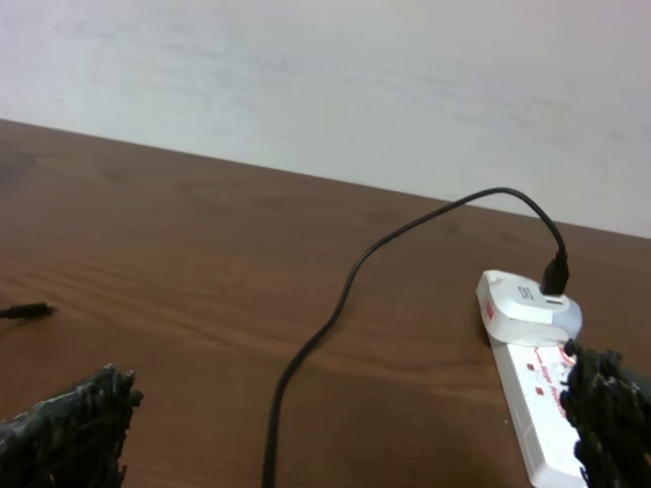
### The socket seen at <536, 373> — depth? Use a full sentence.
From the viewpoint of this photo, the socket seen at <536, 373> is 29.7 cm away.

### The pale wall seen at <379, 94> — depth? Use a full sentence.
From the viewpoint of this photo, the pale wall seen at <379, 94> is 55.2 cm away.

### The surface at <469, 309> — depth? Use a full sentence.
From the viewpoint of this photo, the surface at <469, 309> is 39.2 cm away.

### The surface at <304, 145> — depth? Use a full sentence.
From the viewpoint of this photo, the surface at <304, 145> is 59.6 cm away.

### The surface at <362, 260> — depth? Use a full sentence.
From the viewpoint of this photo, the surface at <362, 260> is 44.1 cm away.

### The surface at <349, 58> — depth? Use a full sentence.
From the viewpoint of this photo, the surface at <349, 58> is 53.5 cm away.

